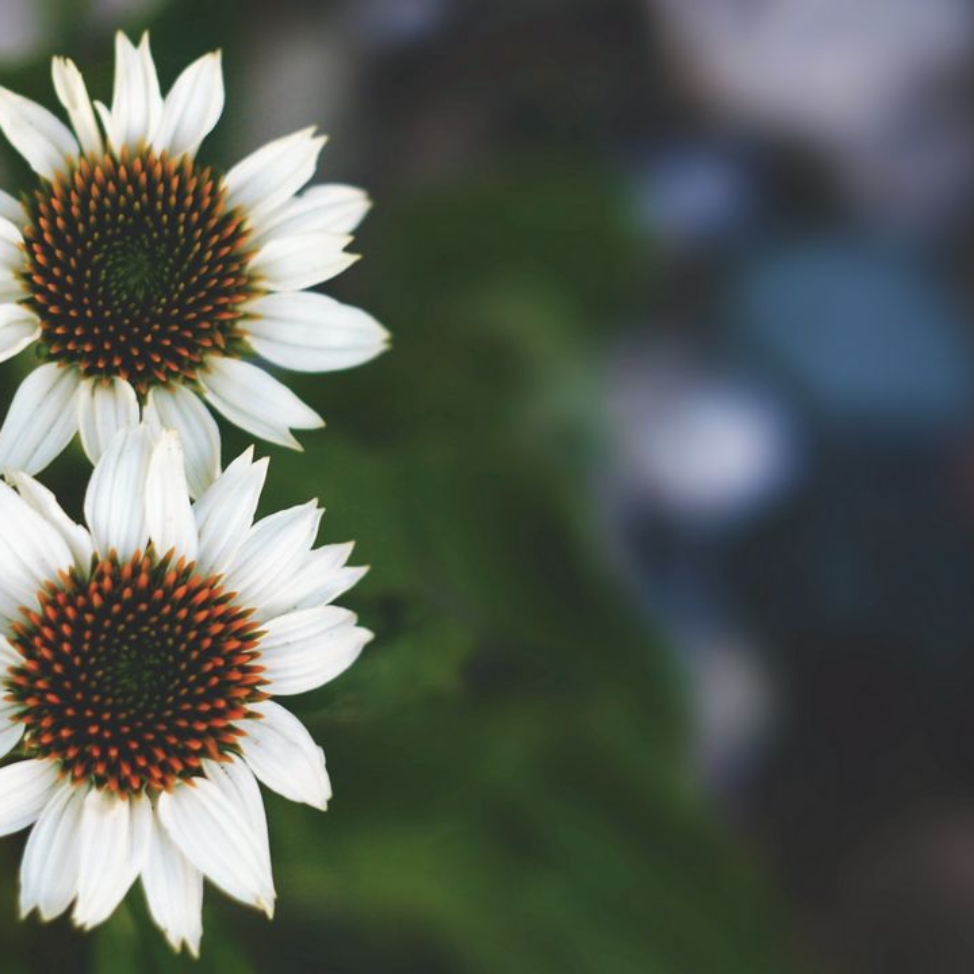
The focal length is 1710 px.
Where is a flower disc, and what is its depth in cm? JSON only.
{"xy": [135, 673], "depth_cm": 27.0}
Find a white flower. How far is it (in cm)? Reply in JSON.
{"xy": [121, 677], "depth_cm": 27.0}
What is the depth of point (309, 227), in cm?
26.7
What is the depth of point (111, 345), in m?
0.257
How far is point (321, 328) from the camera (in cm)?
27.0
